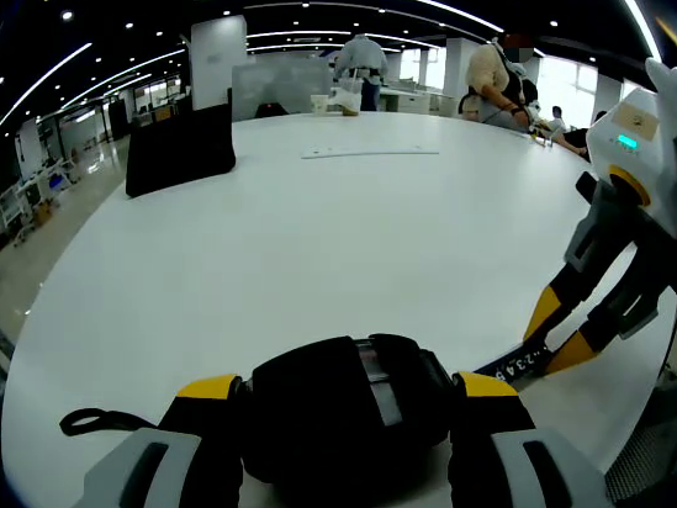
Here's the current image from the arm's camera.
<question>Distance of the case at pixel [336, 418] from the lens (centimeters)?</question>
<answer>6.3 centimeters</answer>
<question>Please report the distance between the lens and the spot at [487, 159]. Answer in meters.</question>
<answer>0.532 meters</answer>
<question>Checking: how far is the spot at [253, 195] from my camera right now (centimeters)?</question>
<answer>34.9 centimeters</answer>
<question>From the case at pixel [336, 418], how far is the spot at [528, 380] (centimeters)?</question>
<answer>16.7 centimeters</answer>
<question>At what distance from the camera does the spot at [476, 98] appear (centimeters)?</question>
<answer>109.1 centimeters</answer>
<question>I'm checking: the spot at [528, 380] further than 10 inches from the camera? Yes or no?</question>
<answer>no</answer>
